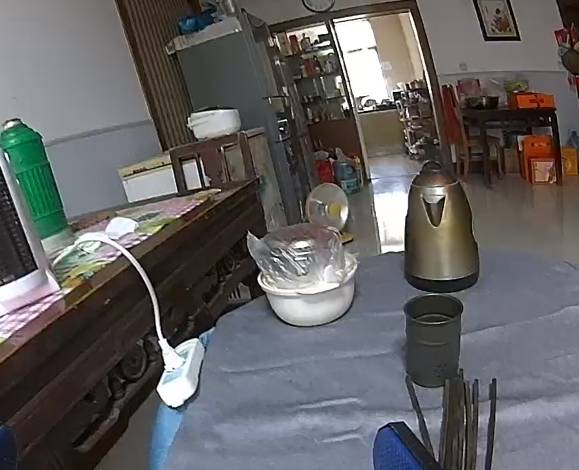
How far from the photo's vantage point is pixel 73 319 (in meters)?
0.498

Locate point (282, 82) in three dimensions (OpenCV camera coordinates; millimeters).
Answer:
(-8, -1539, 4039)

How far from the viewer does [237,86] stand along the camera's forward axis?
10.144 feet

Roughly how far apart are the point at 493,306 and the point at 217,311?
23.31 inches

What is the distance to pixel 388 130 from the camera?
5.167m

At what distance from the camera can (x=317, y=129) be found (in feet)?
16.080

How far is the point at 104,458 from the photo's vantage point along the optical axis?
0.538m

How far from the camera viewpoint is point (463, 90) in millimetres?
4234

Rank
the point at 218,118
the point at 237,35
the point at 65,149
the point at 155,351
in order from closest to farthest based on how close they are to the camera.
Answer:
the point at 155,351 → the point at 65,149 → the point at 218,118 → the point at 237,35

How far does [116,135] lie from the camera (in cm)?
228.2

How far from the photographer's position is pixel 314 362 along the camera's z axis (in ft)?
2.114

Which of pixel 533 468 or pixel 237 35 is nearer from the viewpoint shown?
pixel 533 468

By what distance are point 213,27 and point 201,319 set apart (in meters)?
2.805

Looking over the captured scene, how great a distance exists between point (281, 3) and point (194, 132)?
2.856m

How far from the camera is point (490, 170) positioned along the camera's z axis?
406.9 cm

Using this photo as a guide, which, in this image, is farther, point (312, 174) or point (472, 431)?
point (312, 174)

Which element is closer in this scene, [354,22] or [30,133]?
[30,133]

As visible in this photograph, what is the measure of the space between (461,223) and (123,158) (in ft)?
6.738

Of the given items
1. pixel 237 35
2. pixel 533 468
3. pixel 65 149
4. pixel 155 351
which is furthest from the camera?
pixel 237 35

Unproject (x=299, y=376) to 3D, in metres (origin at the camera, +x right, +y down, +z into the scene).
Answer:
(0.019, 0.211, 0.610)

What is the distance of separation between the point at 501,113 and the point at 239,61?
8.695ft

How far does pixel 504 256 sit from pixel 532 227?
2284mm

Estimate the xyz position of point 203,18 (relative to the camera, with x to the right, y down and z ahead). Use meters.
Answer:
(-0.573, -1.749, 2.975)
